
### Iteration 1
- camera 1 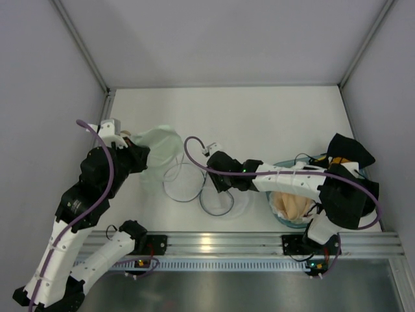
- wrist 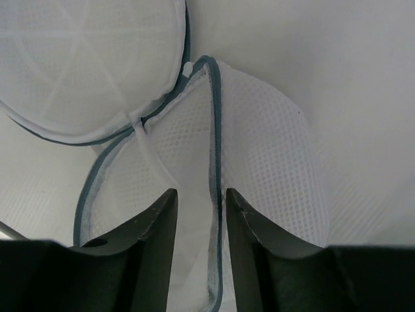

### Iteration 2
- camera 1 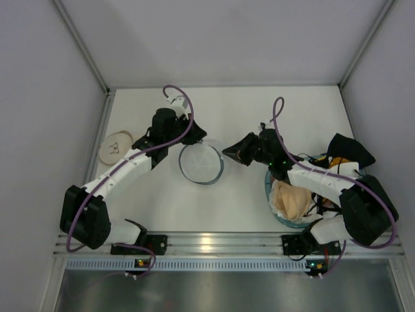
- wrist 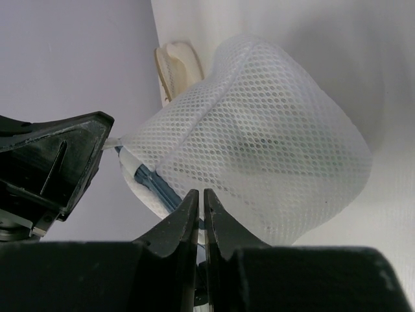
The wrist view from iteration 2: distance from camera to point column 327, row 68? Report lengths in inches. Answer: Close to 8.7 in.
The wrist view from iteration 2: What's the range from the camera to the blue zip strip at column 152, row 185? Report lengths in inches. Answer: Estimated at 6.6 in.
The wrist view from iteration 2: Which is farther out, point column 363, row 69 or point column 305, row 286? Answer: Looks like point column 363, row 69.
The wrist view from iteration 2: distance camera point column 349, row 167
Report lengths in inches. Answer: 6.5 in, roughly.
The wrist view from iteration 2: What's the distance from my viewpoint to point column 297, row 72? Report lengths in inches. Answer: Roughly 6.5 in.
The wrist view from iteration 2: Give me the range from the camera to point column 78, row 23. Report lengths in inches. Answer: Estimated at 24.6 in.
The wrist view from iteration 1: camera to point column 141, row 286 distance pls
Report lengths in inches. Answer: Approximately 2.6 in.
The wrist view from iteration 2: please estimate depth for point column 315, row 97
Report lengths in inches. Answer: Its depth is about 6.4 in.
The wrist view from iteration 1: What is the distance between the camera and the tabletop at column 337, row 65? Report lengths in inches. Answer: Roughly 7.2 in from the viewpoint.
